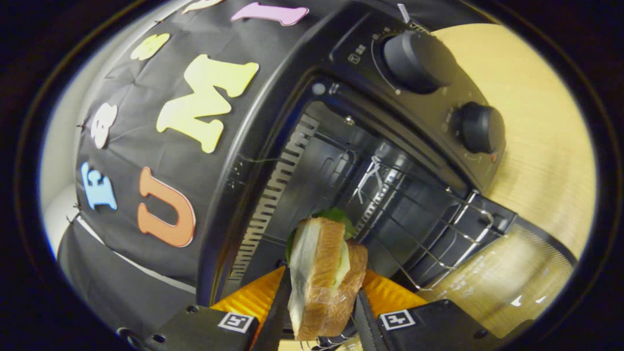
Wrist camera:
**how far pixel (259, 83) from pixel (277, 59)
[A] 3.2 cm
[B] 5.9 cm
[C] 10.9 cm**
[C]

**the camera and pixel (194, 74) less than 20 cm apart?
[A] Yes
[B] No**
[B]

**How far off is pixel (192, 274) from whoever took this picture?
[A] 36.7 cm
[B] 57.2 cm**
[B]

**what depth is pixel (277, 59) at
[A] 158.3 cm
[B] 85.9 cm
[C] 46.6 cm**
[C]

